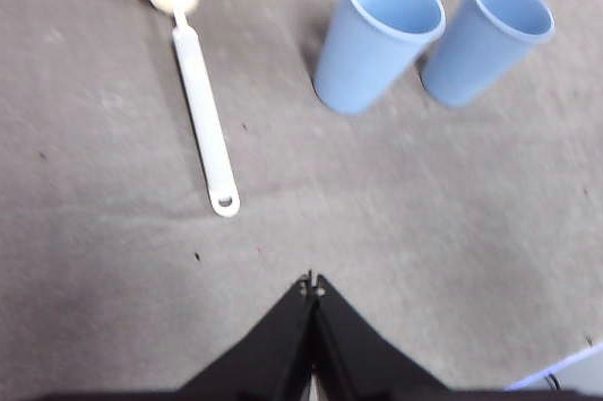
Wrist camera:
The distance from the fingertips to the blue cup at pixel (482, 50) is 0.362 m.
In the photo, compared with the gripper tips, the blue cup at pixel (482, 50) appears higher.
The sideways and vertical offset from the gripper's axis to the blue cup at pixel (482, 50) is 0.143 m to the right and 0.030 m up.
